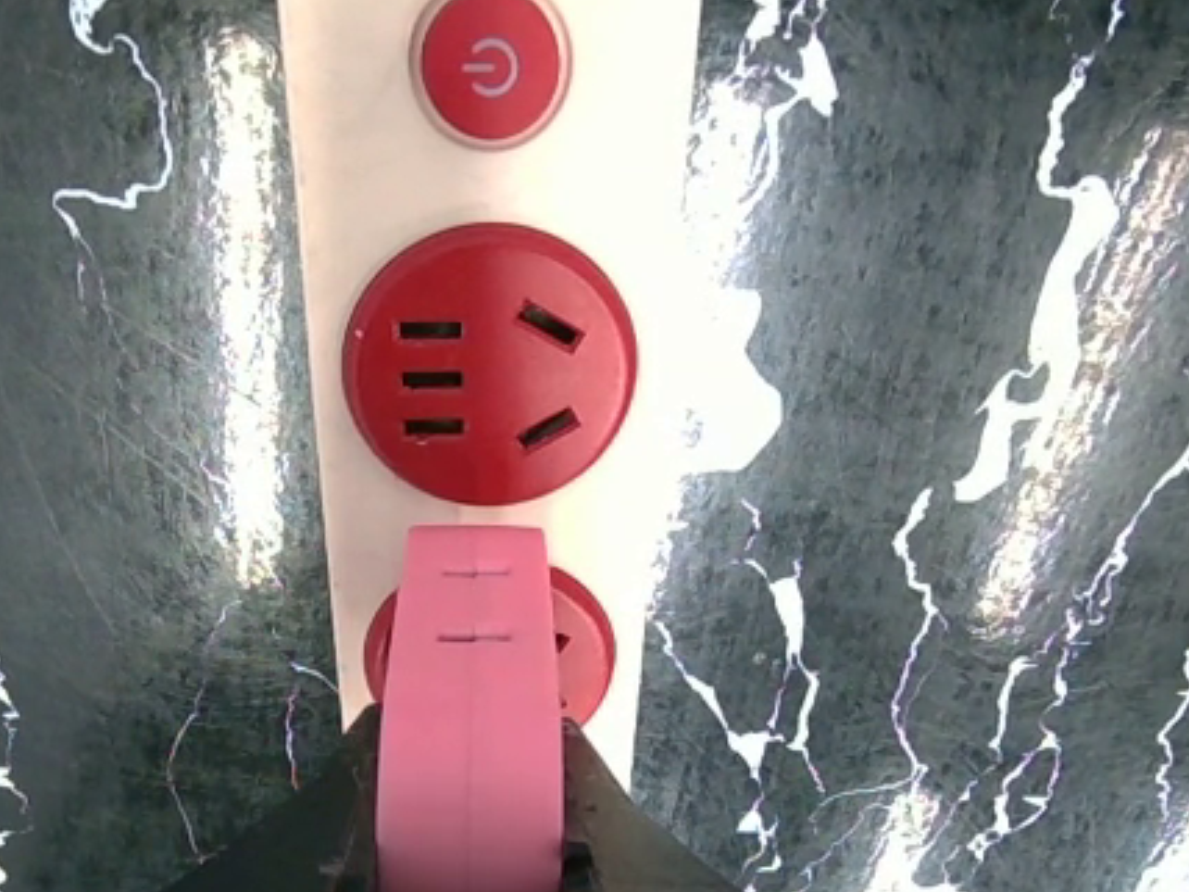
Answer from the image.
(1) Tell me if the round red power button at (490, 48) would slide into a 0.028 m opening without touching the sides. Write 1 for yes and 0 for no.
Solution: 1
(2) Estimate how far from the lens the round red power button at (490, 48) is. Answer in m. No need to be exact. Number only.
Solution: 0.12
